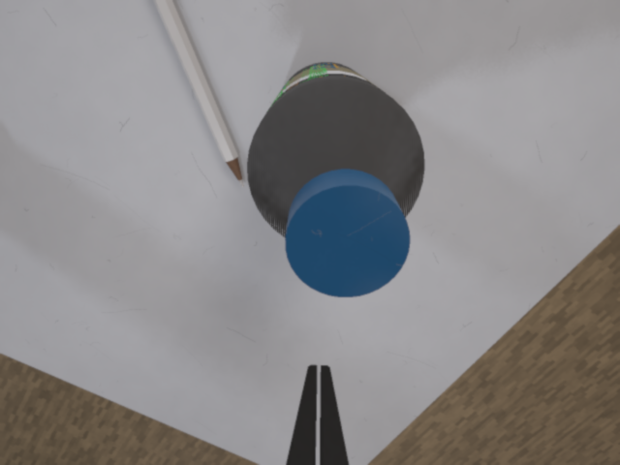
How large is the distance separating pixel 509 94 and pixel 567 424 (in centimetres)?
141.9

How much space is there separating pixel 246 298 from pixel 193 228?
7.2 cm

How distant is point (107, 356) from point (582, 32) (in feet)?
1.407

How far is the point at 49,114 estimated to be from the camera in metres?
0.277

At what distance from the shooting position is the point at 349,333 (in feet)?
1.151

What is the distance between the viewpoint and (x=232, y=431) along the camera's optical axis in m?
0.401

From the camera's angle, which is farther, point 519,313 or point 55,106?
point 519,313

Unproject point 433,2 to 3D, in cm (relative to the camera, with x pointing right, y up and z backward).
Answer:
(7.4, 13.7, -24.8)

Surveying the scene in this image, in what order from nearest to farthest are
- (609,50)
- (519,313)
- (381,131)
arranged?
(381,131), (609,50), (519,313)

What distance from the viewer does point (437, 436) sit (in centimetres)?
133.1

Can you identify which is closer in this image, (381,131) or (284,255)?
(381,131)

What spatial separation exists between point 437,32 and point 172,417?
0.388 m

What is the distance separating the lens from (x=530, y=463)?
4.532 feet

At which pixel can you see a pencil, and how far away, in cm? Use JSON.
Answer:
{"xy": [199, 84], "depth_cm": 25.9}

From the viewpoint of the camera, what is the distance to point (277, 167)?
5.09 inches

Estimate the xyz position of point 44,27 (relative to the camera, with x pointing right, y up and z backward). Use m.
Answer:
(-0.163, 0.126, -0.255)

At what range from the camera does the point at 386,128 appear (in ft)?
0.427

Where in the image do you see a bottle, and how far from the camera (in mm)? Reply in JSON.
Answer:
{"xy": [338, 206], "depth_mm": 96}

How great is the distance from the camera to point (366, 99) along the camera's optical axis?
13.5cm
